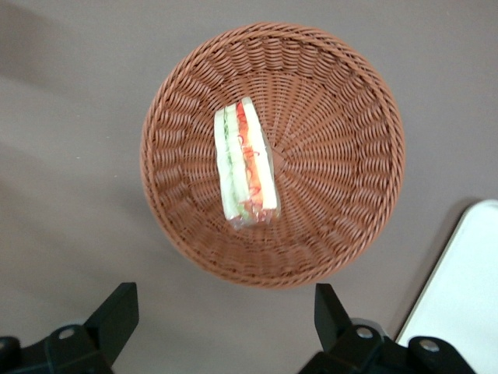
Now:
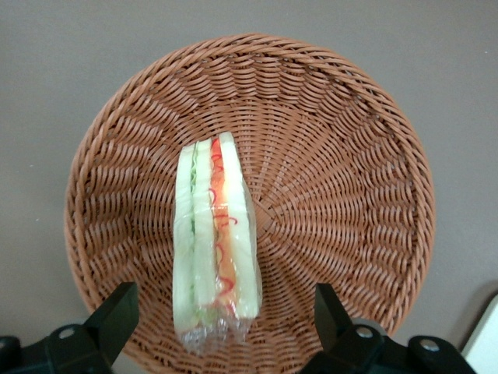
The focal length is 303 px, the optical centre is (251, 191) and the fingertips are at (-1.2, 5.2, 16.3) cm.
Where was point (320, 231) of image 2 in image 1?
[322, 166]
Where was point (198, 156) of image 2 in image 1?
[228, 116]
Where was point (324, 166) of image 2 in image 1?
[321, 116]
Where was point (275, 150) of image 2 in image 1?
[283, 108]
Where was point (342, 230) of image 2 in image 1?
[339, 164]
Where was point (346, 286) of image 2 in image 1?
[345, 208]
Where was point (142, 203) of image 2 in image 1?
[189, 156]
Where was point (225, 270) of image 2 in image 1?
[254, 182]
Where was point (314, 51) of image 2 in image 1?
[305, 30]
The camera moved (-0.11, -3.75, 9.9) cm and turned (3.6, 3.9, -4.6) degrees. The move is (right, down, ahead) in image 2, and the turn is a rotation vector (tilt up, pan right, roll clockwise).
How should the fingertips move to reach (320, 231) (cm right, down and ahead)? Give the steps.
Same point in image 1: (322, 166)
Lens distortion: small
With the camera's turn undone = (322, 166) rotated by (-3.6, -3.9, 4.6) degrees = (301, 190)
Shift in y = 190 − 231 = -41 px
Pixels from centre = 190 − 191 = -1 px
Depth = (focal length × move down − pixels from centre × move ahead) ÷ shift = (303 × (-3.75) − (-1) × 9.9) ÷ (-41) = (-1136.25 − (-9.9)) ÷ (-41) = -1126.35 ÷ (-41) = 27.5 cm
Right of the camera = (x − centre x) × depth ÷ focal length = (320 − 251) × 27.5 ÷ 303 = 6.3 cm
Down from the camera = (y − centre y) × depth ÷ focal length = (231 − 191) × 27.5 ÷ 303 = 3.6 cm
Offset = (right, down, depth) − fingertips = (6.3, 3.6, 27.5) − (-1.2, 5.2, 16.3) = (7.5, -1.6, 11.2) cm
Between the fingers? no
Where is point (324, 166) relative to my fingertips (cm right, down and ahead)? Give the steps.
Same point in image 1: (321, 116)
Lens distortion: small
With the camera's turn undone = (321, 116) rotated by (-3.6, -3.9, 4.6) degrees = (304, 142)
Shift in y = 142 − 166 = -24 px
Pixels from centre = 142 − 191 = -49 px
Depth = (focal length × move down − pixels from centre × move ahead) ÷ shift = (303 × (-3.75) − (-49) × 9.9) ÷ (-24) = (-1136.25 − (-485.1)) ÷ (-24) = -651.15 ÷ (-24) = 27.1 cm
Right of the camera = (x − centre x) × depth ÷ focal length = (324 − 251) × 27.1 ÷ 303 = 6.5 cm
Down from the camera = (y − centre y) × depth ÷ focal length = (166 − 191) × 27.1 ÷ 303 = -2.2 cm
Offset = (right, down, depth) − fingertips = (6.5, -2.2, 27.1) − (-1.2, 5.2, 16.3) = (7.7, -7.4, 10.8) cm
Between the fingers? no
